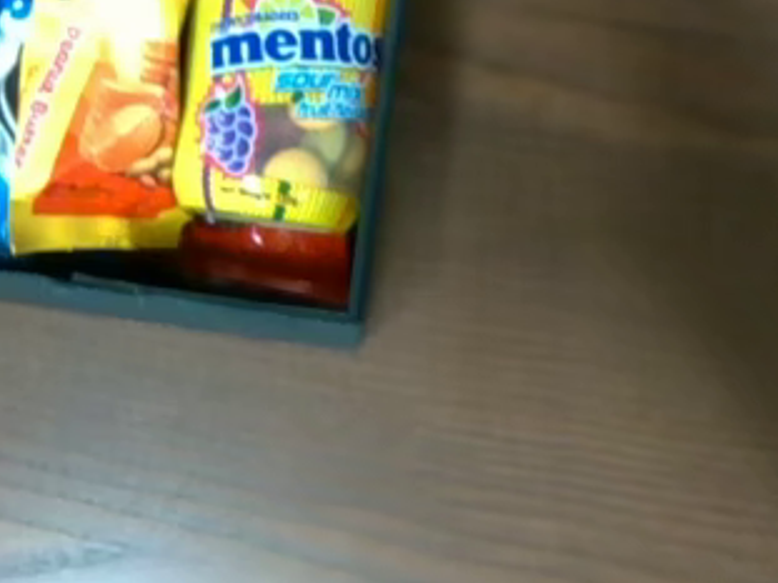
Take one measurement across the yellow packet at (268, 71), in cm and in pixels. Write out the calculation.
Real span ≈ 5.1 cm
Endpoints: (189, 61), (375, 85)
Span in the image = sqrt((375 - 189)^2 + (85 - 61)^2) = 188 px
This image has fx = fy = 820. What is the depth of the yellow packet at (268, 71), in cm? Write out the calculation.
Distance = focal length * real span / span in the image = 820 * 5.1 / 188 = 22.2 cm
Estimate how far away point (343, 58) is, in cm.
22.2
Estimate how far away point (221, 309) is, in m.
0.232
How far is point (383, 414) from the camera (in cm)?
30.2
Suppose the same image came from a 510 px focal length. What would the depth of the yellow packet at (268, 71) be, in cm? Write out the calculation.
Distance = focal length * real span / span in the image = 510 * 5.1 / 188 = 13.8 cm
